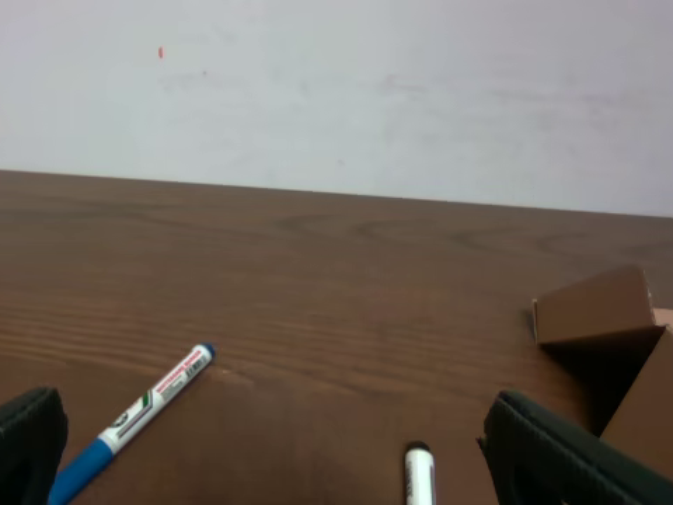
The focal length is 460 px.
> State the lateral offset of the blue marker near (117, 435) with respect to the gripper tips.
9.2 centimetres left
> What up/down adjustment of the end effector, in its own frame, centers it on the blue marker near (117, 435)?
14.3 centimetres down
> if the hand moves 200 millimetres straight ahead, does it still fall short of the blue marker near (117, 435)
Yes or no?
no
